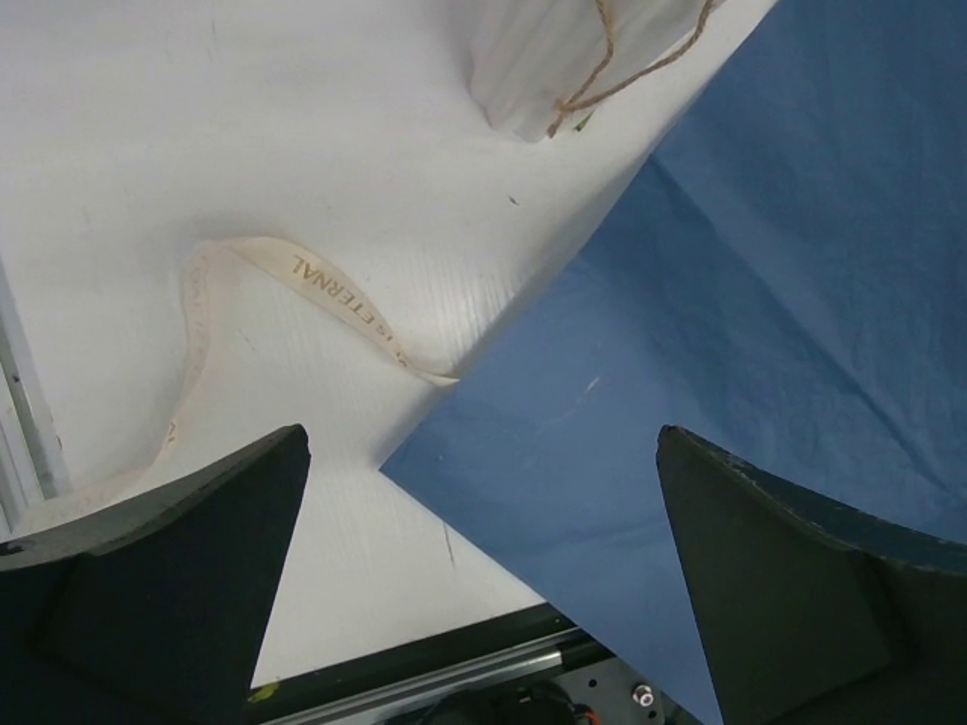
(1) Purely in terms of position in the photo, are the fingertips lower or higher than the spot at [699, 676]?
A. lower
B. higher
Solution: B
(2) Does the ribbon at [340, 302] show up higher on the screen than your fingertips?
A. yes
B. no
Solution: A
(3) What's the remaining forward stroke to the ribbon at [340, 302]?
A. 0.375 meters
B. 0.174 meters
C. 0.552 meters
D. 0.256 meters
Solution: B
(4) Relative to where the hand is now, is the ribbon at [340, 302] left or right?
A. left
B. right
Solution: A
